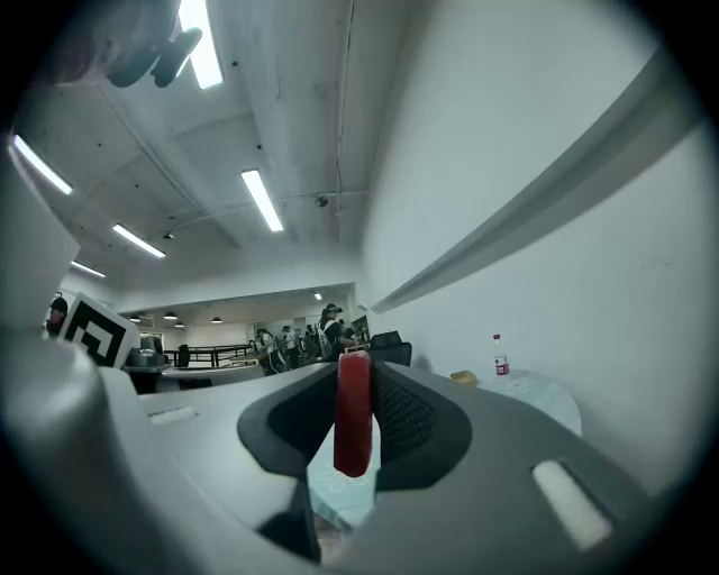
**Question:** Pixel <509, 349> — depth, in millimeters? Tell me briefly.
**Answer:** Along the camera's viewing axis, pixel <509, 349> is 712 mm out.

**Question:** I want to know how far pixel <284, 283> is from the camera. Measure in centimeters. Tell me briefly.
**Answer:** The z-distance from the camera to pixel <284, 283> is 363.8 cm.

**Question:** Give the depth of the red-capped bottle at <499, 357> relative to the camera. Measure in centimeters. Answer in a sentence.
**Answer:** The distance from the camera to the red-capped bottle at <499, 357> is 63.0 cm.

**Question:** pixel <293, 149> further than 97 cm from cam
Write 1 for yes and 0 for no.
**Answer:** 1

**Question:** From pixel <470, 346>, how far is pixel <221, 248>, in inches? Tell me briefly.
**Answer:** Going straight from pixel <470, 346> to pixel <221, 248> covers 204.5 in.

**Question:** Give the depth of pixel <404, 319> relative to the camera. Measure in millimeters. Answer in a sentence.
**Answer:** From the viewpoint of this photo, pixel <404, 319> is 2173 mm away.

